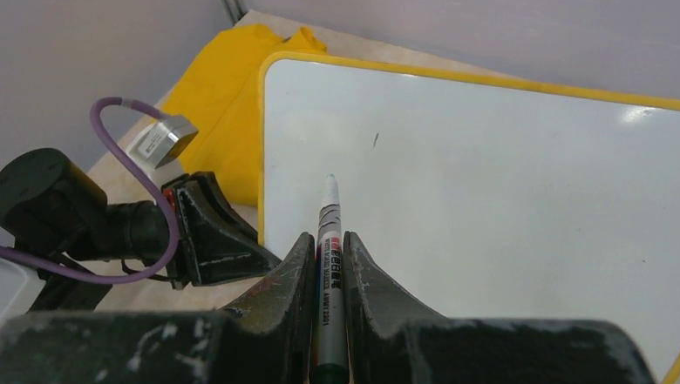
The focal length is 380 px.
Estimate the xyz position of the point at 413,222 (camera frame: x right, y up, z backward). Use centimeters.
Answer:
(5.8, -2.4, -29.6)

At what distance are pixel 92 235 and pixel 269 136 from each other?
6.99 inches

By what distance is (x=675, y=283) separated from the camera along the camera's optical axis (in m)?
0.236

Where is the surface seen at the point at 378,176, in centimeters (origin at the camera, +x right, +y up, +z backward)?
(3.0, 1.2, -29.3)

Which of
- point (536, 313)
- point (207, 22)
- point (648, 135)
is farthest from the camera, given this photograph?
point (207, 22)

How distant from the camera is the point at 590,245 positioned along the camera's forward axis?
0.813 feet

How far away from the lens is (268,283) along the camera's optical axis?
0.093 metres

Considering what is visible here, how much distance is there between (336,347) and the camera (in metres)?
0.096

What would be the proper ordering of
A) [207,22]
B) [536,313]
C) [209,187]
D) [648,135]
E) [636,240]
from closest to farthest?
[648,135]
[636,240]
[536,313]
[209,187]
[207,22]

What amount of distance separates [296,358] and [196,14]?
79.3cm

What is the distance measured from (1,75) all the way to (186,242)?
1.323 ft

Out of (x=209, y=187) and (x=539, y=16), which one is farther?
(x=539, y=16)

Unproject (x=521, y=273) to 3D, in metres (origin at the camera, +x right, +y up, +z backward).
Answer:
(0.134, -0.060, -0.276)

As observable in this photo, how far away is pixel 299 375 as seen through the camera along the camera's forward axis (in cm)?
7.4

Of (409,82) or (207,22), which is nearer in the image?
(409,82)

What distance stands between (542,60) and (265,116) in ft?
1.448

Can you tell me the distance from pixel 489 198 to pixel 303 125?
0.151m

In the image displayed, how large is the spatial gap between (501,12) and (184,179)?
47.1 cm

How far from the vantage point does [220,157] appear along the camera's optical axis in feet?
1.694

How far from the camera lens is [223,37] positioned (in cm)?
62.4

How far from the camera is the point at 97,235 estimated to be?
1.073 feet

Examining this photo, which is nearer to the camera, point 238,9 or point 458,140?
point 458,140

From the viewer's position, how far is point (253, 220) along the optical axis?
50.3 centimetres
